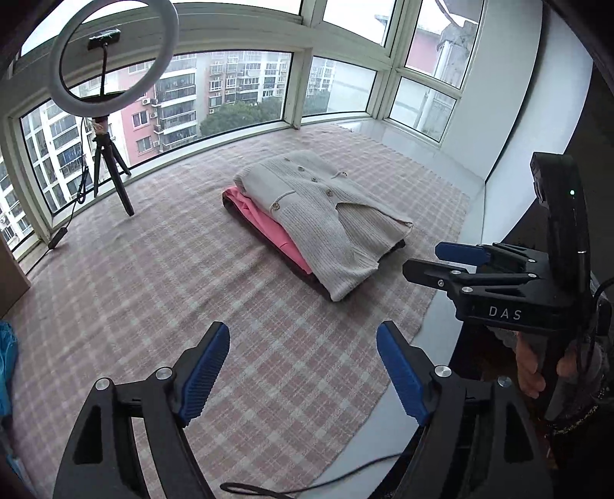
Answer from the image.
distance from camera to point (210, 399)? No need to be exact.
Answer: ~9in
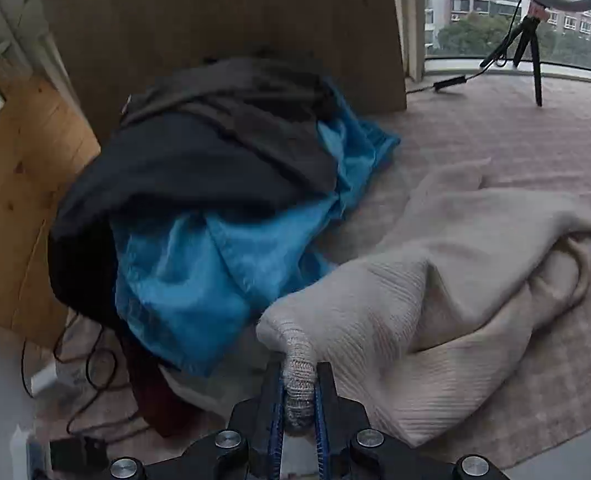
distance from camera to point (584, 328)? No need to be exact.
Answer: ~10in
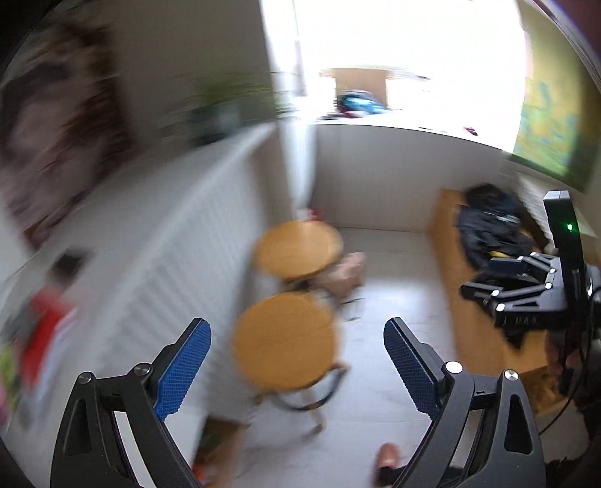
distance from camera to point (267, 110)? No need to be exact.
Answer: ~31in
